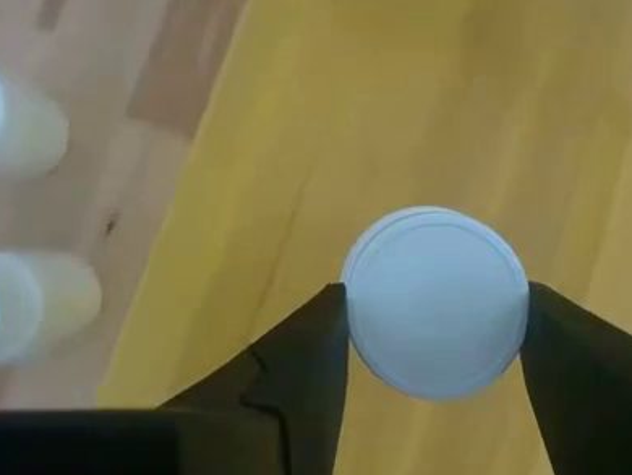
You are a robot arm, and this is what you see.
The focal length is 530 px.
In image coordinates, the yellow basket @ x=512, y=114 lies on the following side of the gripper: right.
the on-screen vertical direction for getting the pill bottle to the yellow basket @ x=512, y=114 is up
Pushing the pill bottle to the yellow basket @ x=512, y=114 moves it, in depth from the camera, farther
